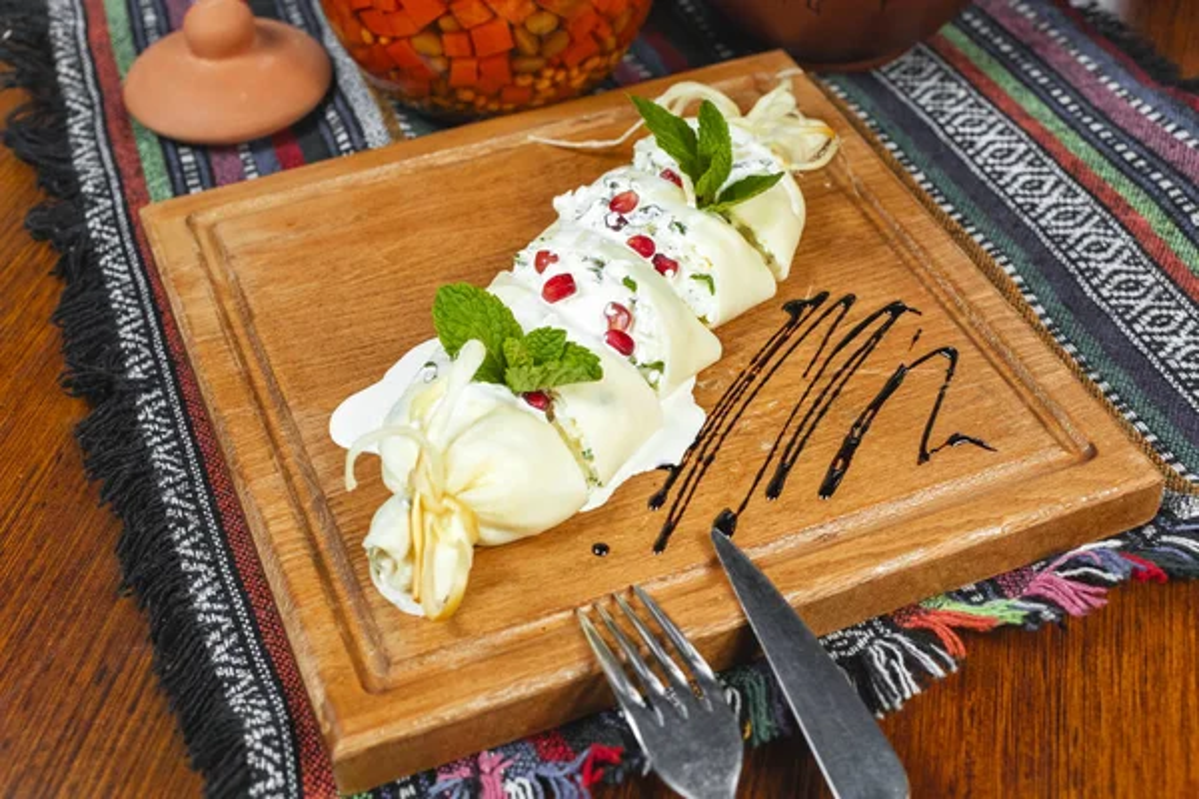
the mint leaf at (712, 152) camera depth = 639 mm
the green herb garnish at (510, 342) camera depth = 570 mm
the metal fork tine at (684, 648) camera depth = 539 mm
